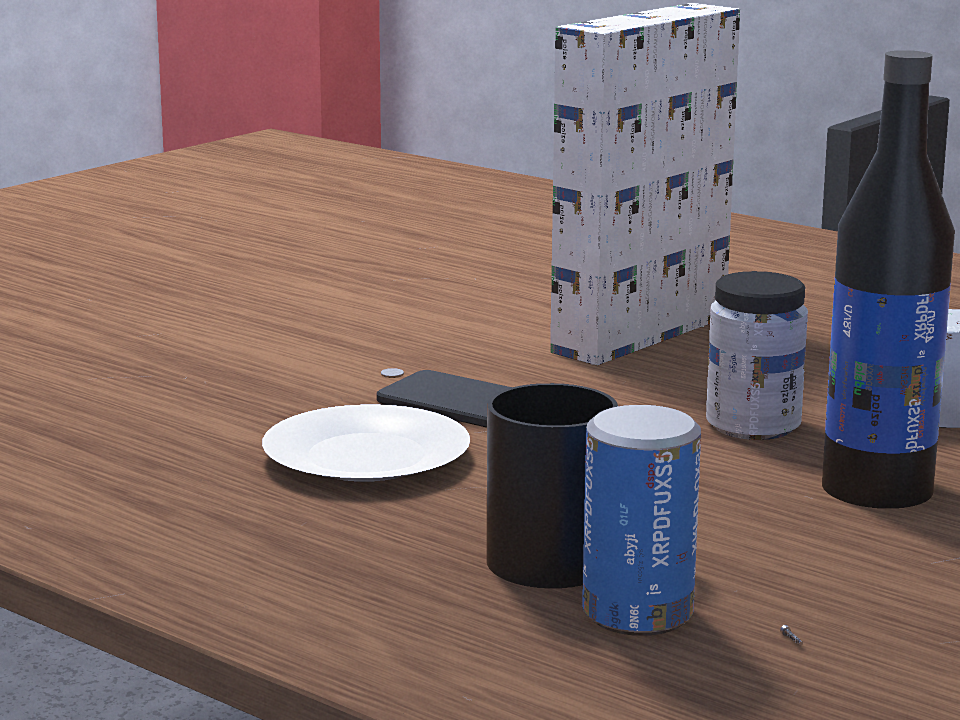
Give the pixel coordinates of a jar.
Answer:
[756, 355]

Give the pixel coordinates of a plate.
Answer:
[366, 442]

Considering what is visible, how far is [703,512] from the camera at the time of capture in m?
1.322

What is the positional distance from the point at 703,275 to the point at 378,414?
37.3 cm

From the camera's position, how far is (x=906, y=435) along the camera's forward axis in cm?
131.4

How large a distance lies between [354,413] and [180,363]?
21.6 cm

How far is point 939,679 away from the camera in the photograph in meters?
1.096

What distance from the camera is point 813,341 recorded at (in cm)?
167.9

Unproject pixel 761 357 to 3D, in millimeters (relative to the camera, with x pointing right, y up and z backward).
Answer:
(204, 2, -1427)

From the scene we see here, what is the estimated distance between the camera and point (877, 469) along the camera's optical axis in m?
1.322

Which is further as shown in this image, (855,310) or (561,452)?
(855,310)

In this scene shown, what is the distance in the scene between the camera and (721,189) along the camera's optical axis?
66.64 inches

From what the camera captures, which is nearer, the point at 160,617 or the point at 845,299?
the point at 160,617

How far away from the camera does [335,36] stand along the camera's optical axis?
3.681m

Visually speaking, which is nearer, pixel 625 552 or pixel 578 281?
pixel 625 552

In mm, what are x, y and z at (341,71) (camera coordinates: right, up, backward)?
(-261, 544, -3714)

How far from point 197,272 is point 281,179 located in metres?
0.391

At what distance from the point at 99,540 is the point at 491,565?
257mm

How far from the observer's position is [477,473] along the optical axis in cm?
138.8
